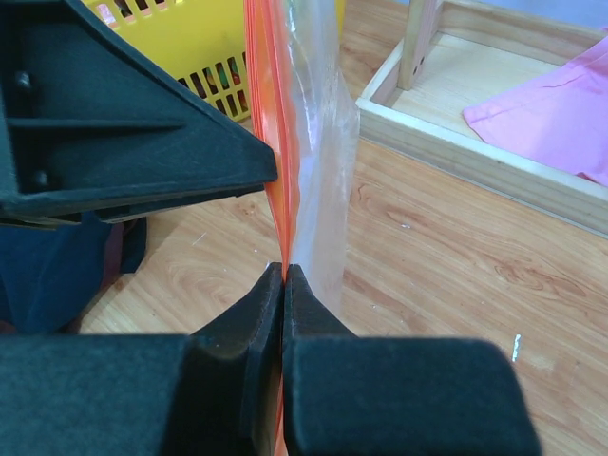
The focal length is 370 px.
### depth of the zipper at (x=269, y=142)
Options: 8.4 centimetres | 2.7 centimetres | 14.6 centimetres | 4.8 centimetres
14.6 centimetres

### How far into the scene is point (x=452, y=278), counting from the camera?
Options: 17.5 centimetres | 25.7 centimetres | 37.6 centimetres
37.6 centimetres

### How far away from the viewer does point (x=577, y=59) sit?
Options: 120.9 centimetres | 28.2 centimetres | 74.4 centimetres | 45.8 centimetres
45.8 centimetres

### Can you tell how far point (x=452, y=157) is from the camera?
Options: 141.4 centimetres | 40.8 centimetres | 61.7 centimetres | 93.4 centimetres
40.8 centimetres

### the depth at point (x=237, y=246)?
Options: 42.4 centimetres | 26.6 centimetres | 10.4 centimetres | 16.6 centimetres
42.4 centimetres

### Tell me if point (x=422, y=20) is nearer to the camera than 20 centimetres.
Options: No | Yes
No

